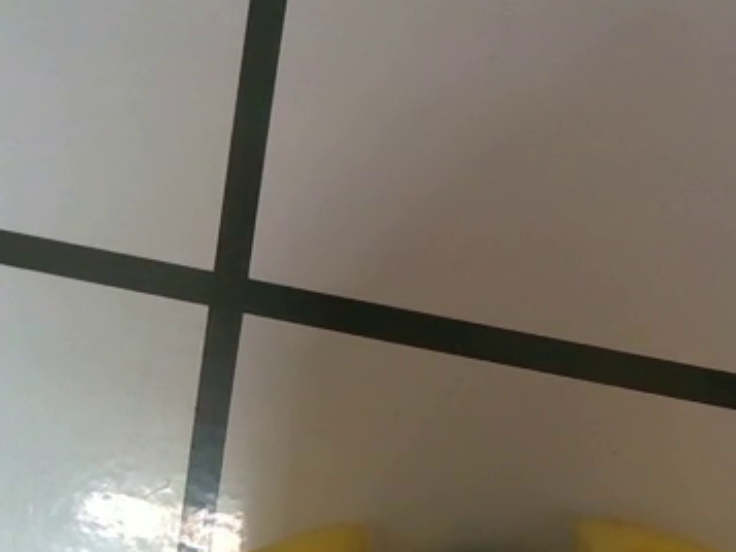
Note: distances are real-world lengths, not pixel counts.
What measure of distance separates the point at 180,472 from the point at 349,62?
51 mm

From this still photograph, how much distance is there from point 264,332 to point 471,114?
0.033 metres

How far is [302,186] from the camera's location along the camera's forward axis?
0.089m

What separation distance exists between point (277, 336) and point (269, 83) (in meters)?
0.028

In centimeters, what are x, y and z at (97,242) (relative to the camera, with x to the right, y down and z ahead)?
(-3.0, -0.4, 9.4)

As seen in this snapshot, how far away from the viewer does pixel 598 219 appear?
0.084 metres

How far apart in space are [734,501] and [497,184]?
0.044 meters

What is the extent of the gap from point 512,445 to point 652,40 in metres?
0.046

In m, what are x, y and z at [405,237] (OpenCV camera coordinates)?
(0.004, -0.004, 0.088)

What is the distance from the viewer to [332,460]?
0.309 feet

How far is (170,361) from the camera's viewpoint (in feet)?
0.313

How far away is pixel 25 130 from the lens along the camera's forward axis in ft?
0.306

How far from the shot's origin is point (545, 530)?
0.091 metres

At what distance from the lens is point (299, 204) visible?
9.0cm

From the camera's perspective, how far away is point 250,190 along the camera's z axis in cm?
9.0

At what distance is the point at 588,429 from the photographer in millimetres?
88

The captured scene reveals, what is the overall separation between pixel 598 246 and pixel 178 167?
0.152 ft

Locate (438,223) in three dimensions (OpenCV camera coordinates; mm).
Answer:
(8, -6, 87)
